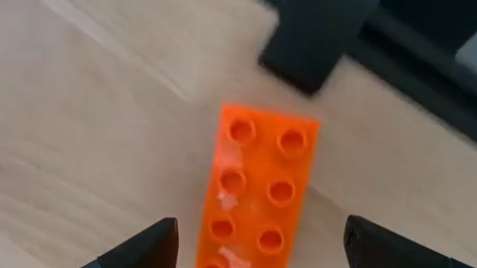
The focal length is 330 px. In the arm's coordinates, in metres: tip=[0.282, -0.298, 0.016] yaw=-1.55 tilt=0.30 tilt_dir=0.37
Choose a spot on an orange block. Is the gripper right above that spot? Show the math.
Orange block: at (257, 203)
Going straight down, the gripper lands at: (261, 234)
Gap right in the picture ≈ -0.001 m
Gap up in the picture ≈ 0.011 m
Picture right, in the arm's axes = (cos(yaw), sin(yaw)) = (cos(-1.55), sin(-1.55)) = (0.021, -1.000)
Picture up, in the arm's axes = (-sin(yaw), cos(yaw)) = (1.000, 0.021)
Move = gap right × picture right + gap up × picture up = -0.001 × (0.021, -1.000) + 0.011 × (1.000, 0.021) = (0.011, 0.001) m
Goal = tip + move = (0.282, -0.298) + (0.011, 0.001) = (0.293, -0.297) m
Length of the move = √(0.011² + 0.001²) = 0.011 m
Lined up (within 0.02 m)? 0.011 < 0.02, so yes
